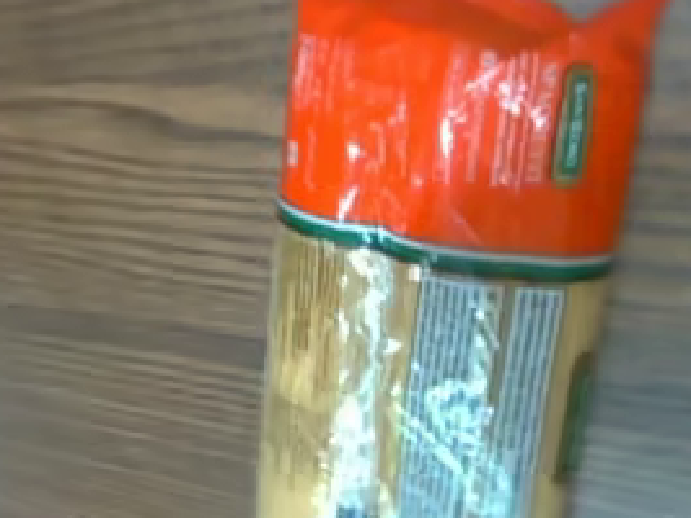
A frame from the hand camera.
- Looking at this photo, what's the depth of the surface at (301, 161)?
- 19.9cm
- I'd like the distance from the camera to the surface at (342, 177).
- 19.0cm
- From the camera, how far is the surface at (368, 413)?
- 20.1cm
- Estimate how far from the lens the surface at (405, 180) is.
- 18.3cm
- Say whether the surface at (19, 249) is located less than 17cm from the camera that shot this. True or false?
- false
- the depth at the surface at (226, 262)?
- 24.7cm
- Where along the depth axis is the surface at (210, 480), counting from the camera?
- 26.6cm
- Judging from the image, how far is the surface at (342, 177) from the surface at (226, 262)?
- 6.9cm
